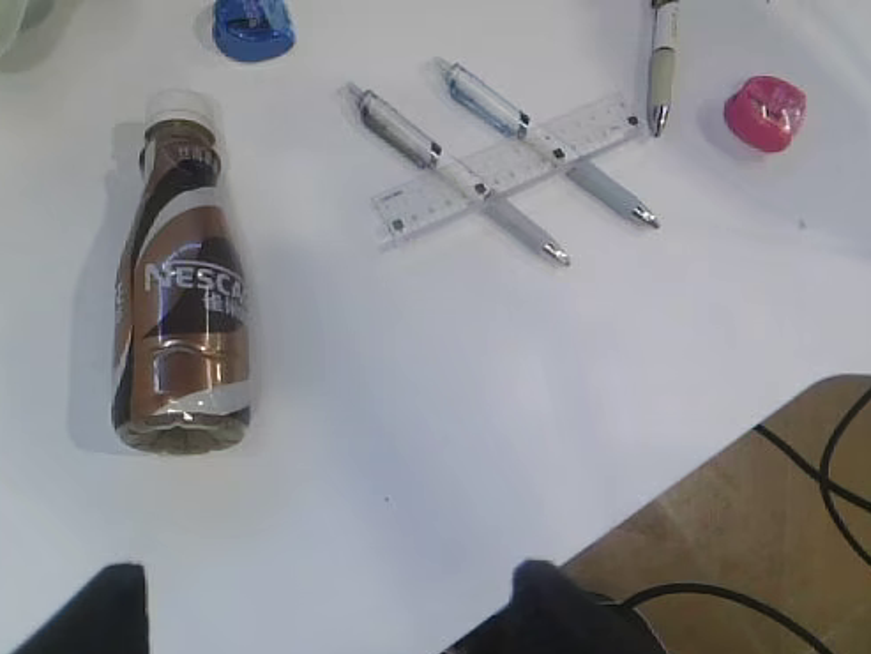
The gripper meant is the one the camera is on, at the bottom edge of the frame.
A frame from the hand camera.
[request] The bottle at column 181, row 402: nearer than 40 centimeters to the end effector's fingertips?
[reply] yep
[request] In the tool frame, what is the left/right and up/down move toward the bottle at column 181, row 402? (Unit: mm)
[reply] left by 57 millimeters / down by 53 millimeters
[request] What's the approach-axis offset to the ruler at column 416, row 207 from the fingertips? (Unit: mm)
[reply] around 342 millimeters
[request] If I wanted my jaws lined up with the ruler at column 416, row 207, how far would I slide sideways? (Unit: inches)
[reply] right by 1.8 inches
